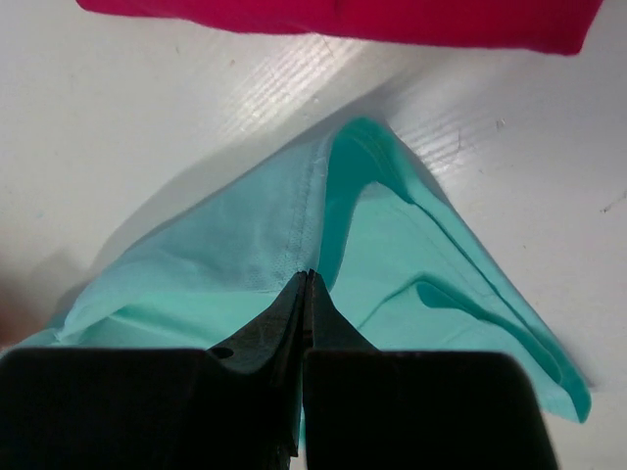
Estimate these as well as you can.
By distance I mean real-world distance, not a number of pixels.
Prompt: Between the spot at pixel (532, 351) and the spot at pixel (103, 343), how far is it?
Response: ~413 millimeters

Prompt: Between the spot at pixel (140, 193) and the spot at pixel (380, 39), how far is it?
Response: ~217 millimeters

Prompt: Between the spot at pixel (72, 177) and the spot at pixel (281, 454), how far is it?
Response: ~310 millimeters

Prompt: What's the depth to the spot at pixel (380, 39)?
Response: ~141 millimeters

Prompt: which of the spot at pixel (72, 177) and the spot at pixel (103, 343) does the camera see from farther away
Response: the spot at pixel (103, 343)

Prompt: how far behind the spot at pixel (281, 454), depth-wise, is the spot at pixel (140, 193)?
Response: ~209 millimeters

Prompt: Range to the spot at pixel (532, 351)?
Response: ~243 millimeters

